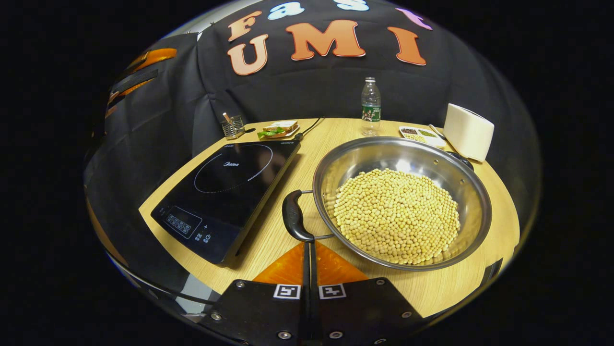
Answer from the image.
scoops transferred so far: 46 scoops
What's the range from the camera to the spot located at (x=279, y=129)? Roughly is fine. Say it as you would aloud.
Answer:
forty-six centimetres
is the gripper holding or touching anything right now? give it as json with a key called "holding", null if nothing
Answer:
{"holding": null}
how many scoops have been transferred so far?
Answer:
46 scoops have been transferred so far.
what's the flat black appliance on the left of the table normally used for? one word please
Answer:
cooking
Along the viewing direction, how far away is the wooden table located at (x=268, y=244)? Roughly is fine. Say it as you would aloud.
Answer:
twenty centimetres
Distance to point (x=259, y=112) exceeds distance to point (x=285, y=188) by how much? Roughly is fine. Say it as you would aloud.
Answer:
forty-seven centimetres
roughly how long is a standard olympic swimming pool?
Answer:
a standard olympic swimming pool is 50 metres long.
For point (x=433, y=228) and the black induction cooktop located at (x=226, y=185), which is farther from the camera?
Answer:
the black induction cooktop located at (x=226, y=185)
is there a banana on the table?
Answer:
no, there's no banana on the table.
